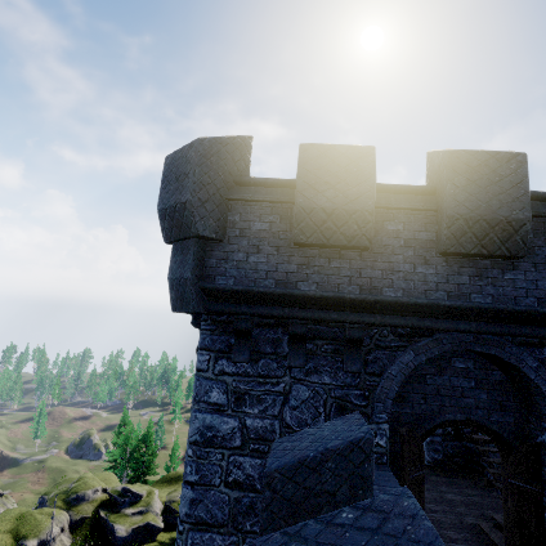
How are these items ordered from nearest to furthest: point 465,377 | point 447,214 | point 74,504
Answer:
1. point 447,214
2. point 465,377
3. point 74,504

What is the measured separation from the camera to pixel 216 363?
307 inches

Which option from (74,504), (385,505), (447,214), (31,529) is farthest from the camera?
(74,504)

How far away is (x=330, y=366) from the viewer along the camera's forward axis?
7.63 meters

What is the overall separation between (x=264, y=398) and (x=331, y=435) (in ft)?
7.99

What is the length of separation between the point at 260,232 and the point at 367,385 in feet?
11.0

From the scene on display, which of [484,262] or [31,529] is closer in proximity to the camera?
[484,262]

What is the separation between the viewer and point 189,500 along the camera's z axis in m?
7.59

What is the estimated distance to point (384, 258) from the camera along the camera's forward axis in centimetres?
732

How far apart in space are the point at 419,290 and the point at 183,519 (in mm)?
5689

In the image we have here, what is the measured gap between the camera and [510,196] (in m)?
6.77

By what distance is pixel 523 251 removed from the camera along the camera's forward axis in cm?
685

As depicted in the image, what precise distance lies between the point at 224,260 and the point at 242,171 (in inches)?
71.3

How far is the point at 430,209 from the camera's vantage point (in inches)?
287

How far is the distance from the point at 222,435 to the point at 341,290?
3.34m

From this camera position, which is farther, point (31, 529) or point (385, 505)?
point (31, 529)

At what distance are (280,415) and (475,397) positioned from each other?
155 inches

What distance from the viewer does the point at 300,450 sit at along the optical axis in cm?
525

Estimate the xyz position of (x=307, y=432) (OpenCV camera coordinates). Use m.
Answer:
(0.48, 2.21, 6.05)

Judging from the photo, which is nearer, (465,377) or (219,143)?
(219,143)

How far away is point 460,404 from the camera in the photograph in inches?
328

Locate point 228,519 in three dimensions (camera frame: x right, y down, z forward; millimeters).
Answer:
(-751, 4136, 7440)

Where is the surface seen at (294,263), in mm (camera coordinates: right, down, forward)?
(383, -203, 7441)
